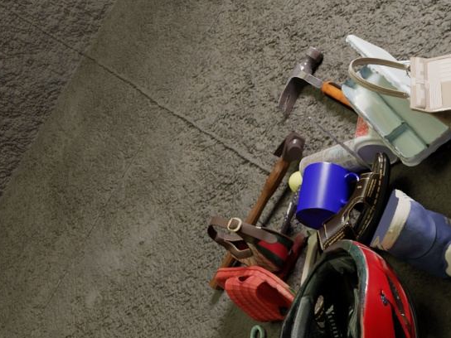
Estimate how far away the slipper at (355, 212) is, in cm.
112.1
